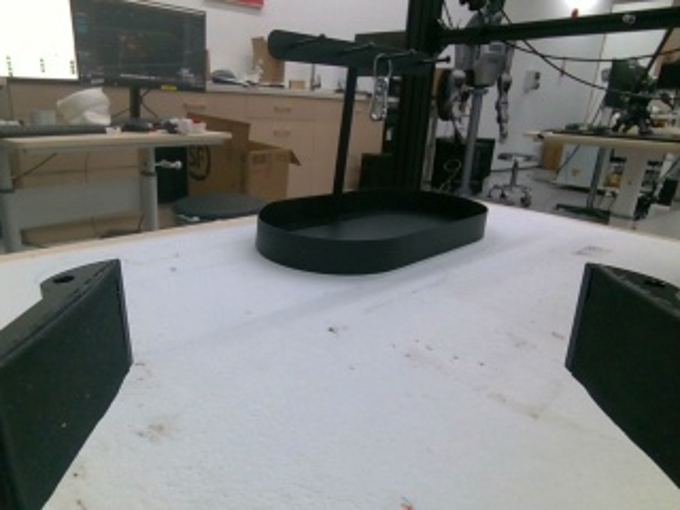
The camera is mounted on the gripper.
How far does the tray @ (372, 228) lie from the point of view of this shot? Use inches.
~21.0 in
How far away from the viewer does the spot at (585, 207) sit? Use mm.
~3489 mm
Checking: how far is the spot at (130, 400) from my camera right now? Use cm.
~20.6 cm
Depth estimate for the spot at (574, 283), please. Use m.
~0.410 m
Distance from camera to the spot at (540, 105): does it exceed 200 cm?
yes
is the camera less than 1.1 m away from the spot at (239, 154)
no
